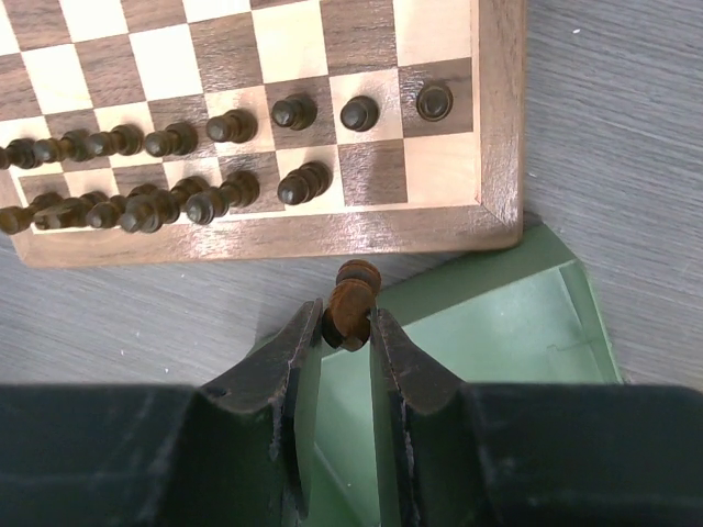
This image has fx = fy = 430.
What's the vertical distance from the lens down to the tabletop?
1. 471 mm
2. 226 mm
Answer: 2
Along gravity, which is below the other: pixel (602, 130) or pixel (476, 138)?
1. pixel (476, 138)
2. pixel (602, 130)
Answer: 2
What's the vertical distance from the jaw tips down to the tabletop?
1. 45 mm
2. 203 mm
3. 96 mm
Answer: 3
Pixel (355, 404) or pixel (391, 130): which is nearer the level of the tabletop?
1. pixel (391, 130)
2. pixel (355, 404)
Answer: 2
